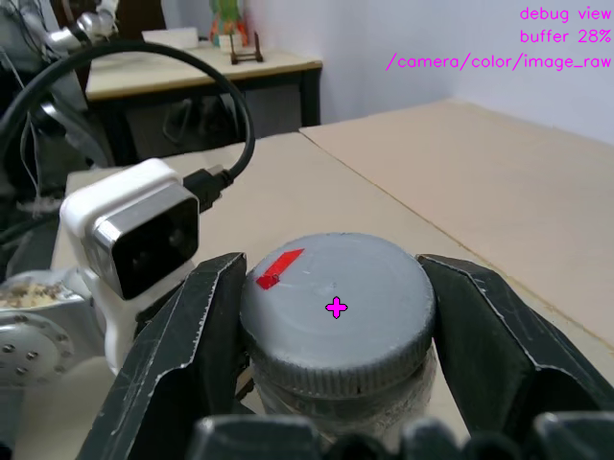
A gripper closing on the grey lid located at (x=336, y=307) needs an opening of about 43 mm.
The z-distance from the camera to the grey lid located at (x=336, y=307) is 86 mm.
